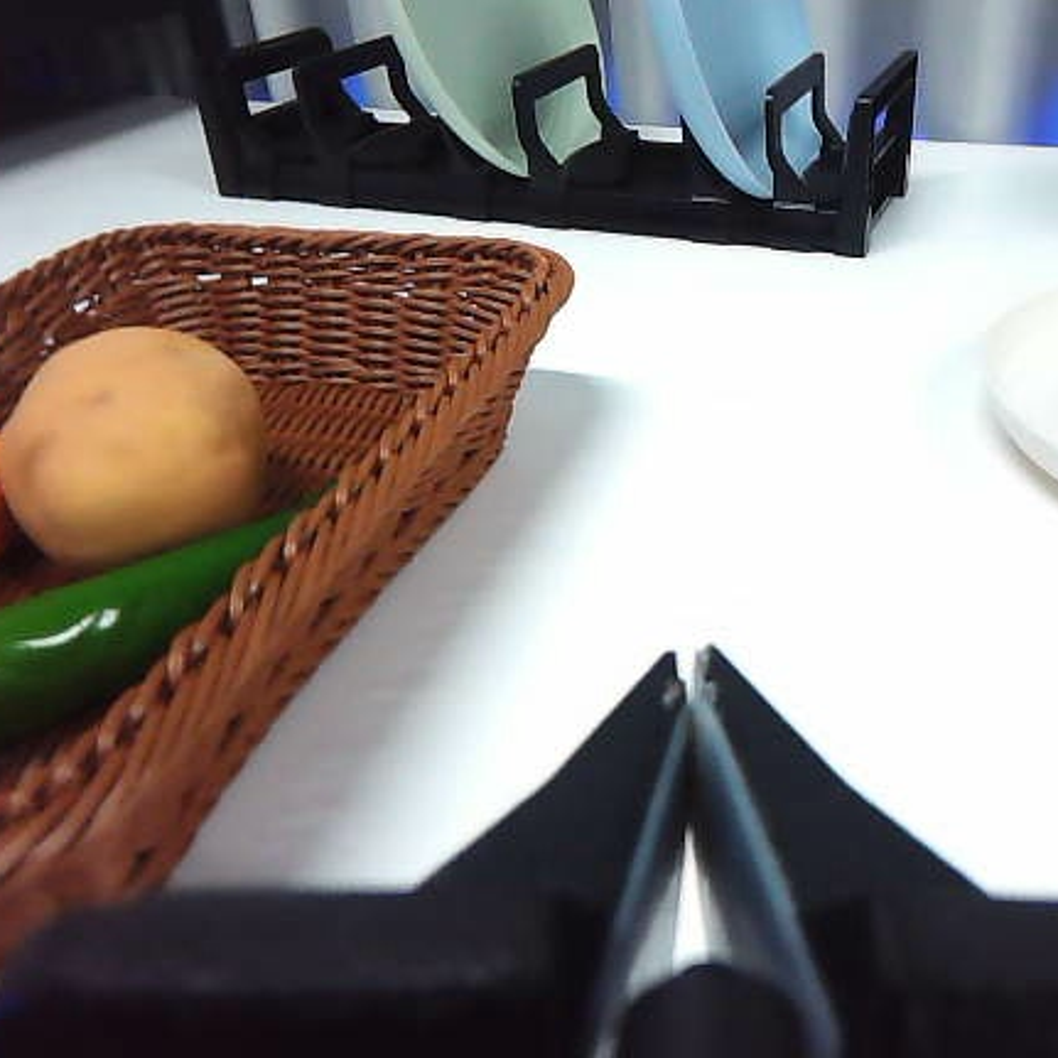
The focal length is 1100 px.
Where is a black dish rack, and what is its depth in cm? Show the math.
Pixel: (315, 148)
Opposite edges: (203, 129), (910, 155)
Size in pixels = √((910 - 203)² + (155 - 129)²) = 707 px
Physical size ≈ 41.5 cm
Depth = focal length · physical size / size in pixels = 1100 · 41.5 / 707 = 64.6 cm
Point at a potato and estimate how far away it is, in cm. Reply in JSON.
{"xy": [128, 450], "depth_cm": 28.2}
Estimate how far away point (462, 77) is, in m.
0.60
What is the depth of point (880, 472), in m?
0.38
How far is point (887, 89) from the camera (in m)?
0.56
